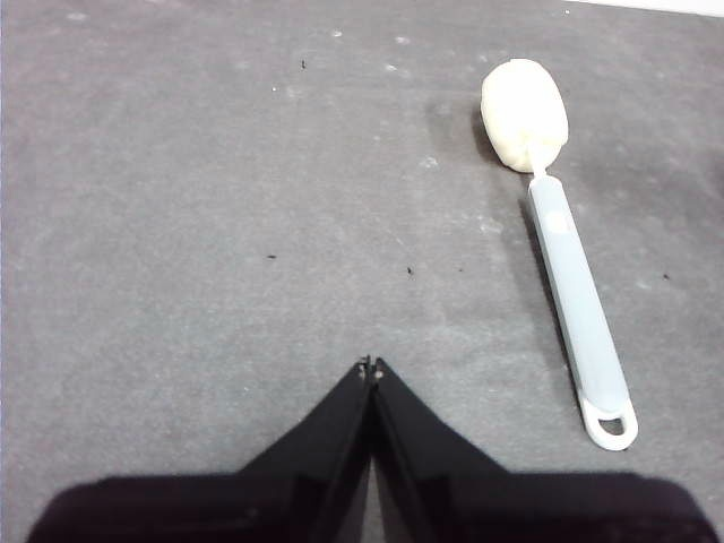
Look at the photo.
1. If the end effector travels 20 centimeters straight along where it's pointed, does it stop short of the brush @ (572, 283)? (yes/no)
No
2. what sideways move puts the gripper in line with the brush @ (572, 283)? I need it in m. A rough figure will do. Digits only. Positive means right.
0.10
